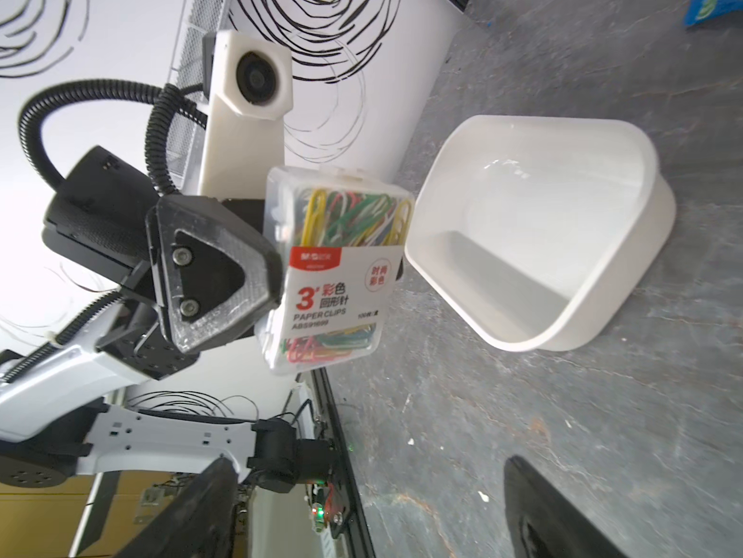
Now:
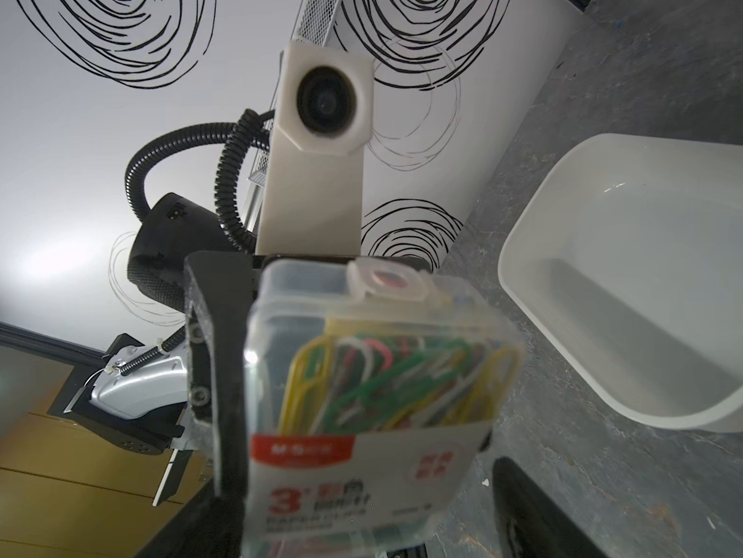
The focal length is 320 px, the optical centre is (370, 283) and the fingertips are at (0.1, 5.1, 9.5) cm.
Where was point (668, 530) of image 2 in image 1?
[542, 439]
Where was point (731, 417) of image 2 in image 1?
[567, 328]
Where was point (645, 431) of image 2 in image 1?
[523, 363]
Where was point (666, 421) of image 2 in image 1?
[526, 344]
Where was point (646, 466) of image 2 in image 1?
[525, 392]
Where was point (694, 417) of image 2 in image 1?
[543, 335]
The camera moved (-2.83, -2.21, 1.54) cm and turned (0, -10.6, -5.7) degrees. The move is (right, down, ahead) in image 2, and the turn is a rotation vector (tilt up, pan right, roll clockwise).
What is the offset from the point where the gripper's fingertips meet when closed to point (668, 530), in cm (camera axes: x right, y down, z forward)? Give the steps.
Same point in image 1: (542, 439)
Lens distortion: small
With the camera's turn undone = (542, 439) rotated by (0, 10.6, 5.7) degrees = (608, 480)
Parallax in x = 608 - 668 = -60 px
Pixels from centre = 608 - 370 = 238 px
Depth = (focal length * move right - pixels from centre * move ahead) / parallax = (320 * (-2.83) - 238 * 1.54) / (-60) = (-905.6 - 366.52) / (-60) = -1272.12 / (-60) = 21.2 cm
Right of the camera ~ 19.8 cm
Down from the camera ~ 15.3 cm
From the fingertips = (right, down, depth) - fingertips = (19.8, 15.3, 21.2) - (0.1, 5.1, 9.5) = (19.7, 10.2, 11.7) cm
Would closing now pinch that exact spot? no
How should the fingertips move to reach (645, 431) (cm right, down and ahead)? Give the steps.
Same point in image 1: (523, 363)
Lens distortion: small
With the camera's turn undone = (523, 363) rotated by (0, 10.6, 5.7) degrees = (593, 392)
Parallax in x = 593 - 645 = -52 px
Pixels from centre = 593 - 370 = 223 px
Depth = (focal length * move right - pixels from centre * move ahead) / parallax = (320 * (-2.83) - 223 * 1.54) / (-52) = (-905.6 - 343.42) / (-52) = -1249.02 / (-52) = 24.0 cm
Right of the camera ~ 20.7 cm
Down from the camera ~ 10.3 cm
From the fingertips = (right, down, depth) - fingertips = (20.7, 10.3, 24.0) - (0.1, 5.1, 9.5) = (20.6, 5.2, 14.5) cm
Would closing now pinch that exact spot? no
